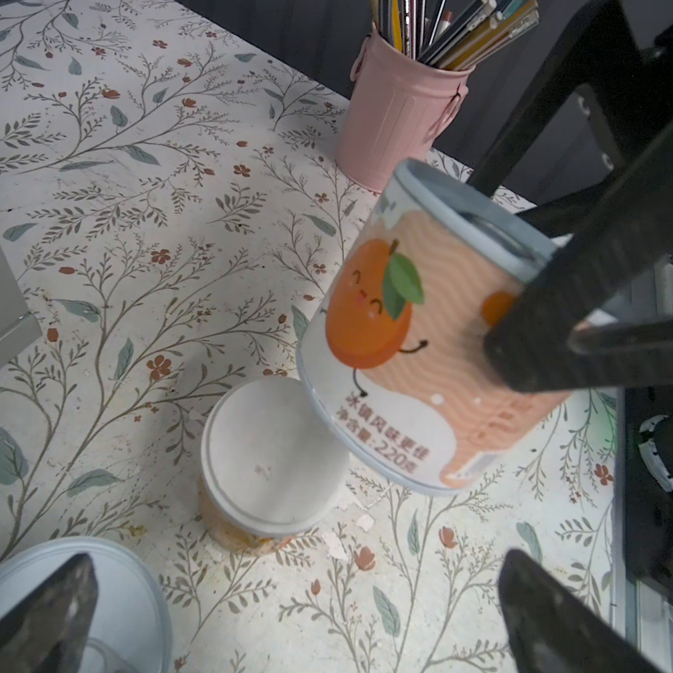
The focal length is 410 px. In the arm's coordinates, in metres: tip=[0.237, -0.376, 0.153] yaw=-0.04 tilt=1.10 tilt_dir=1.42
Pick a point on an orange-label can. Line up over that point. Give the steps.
Orange-label can: pixel (405, 356)
Spot straight below the gripper: (232, 620)
Offset right in the picture ≈ 0.021 m
Offset up in the picture ≈ 0.041 m
Picture right, in the arm's axes = (cos(yaw), sin(yaw)) = (cos(-0.04), sin(-0.04)) = (0.999, -0.040)
Picture up, in the arm's axes = (-sin(yaw), cos(yaw)) = (0.040, 0.999)
Move = offset right × picture right + offset up × picture up = 0.021 × (0.999, -0.040) + 0.041 × (0.040, 0.999) = (0.023, 0.040) m
Target = tip + move = (0.237, -0.376) + (0.023, 0.040) = (0.260, -0.336) m
Distance to move = √(0.023² + 0.040²) = 0.046 m
Already lined up (within 0.02 m)? 0.046 ≥ 0.02, so no
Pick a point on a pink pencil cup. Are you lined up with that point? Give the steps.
Pink pencil cup: pixel (393, 123)
Spot straight below the gripper: (232, 620)
Offset right in the picture ≈ 0.106 m
Offset up in the picture ≈ 0.345 m
Picture right, in the arm's axes = (cos(yaw), sin(yaw)) = (cos(-0.04), sin(-0.04)) = (0.999, -0.040)
Picture up, in the arm's axes = (-sin(yaw), cos(yaw)) = (0.040, 0.999)
Move = offset right × picture right + offset up × picture up = 0.106 × (0.999, -0.040) + 0.345 × (0.040, 0.999) = (0.120, 0.340) m
Target = tip + move = (0.237, -0.376) + (0.120, 0.340) = (0.357, -0.036) m
Distance to move = √(0.120² + 0.340²) = 0.361 m
Lined up (within 0.02 m)? 0.361 ≥ 0.02, so no
